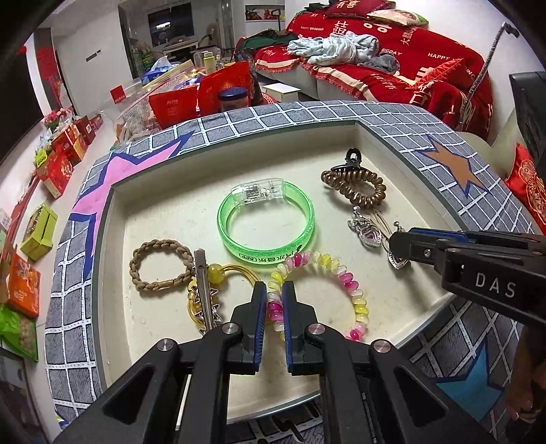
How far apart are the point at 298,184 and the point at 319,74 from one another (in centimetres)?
139.7

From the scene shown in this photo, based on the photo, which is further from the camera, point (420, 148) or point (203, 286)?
point (420, 148)

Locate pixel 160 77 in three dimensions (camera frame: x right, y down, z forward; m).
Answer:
(-0.487, -0.661, 0.608)

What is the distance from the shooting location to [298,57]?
47.52 inches

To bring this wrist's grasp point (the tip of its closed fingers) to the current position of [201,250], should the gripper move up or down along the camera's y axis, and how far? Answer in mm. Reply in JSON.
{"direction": "up", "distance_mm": 24}

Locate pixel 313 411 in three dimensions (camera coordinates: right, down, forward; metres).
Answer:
(0.023, 0.109, 0.094)

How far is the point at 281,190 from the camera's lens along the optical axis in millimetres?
177

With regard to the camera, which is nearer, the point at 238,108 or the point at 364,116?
the point at 364,116

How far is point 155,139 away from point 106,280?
9.73 inches

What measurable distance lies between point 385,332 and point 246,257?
0.110 metres

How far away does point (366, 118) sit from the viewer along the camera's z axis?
308mm

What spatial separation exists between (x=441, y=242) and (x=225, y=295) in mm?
139

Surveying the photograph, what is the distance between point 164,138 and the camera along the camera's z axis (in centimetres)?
27.4

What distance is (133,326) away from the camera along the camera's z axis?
122 millimetres

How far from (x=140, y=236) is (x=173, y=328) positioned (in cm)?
9.5

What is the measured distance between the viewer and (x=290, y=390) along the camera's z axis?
0.333 feet

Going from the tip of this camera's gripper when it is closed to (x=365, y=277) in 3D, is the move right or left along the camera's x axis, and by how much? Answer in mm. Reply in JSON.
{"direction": "right", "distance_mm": 65}

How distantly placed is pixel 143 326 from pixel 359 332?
152 mm

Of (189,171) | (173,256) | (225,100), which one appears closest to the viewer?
(173,256)

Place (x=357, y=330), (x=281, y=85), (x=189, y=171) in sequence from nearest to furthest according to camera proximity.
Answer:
1. (x=357, y=330)
2. (x=189, y=171)
3. (x=281, y=85)

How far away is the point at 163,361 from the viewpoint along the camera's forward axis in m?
0.057

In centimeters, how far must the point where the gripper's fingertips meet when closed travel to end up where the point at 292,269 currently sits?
2.0

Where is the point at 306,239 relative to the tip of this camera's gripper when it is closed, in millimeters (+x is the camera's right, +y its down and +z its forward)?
(23, -31, 20)

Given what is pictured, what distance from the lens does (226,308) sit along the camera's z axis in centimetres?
13.1

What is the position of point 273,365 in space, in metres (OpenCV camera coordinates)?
(-0.001, 0.081, 0.111)

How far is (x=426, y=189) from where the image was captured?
16.2 centimetres
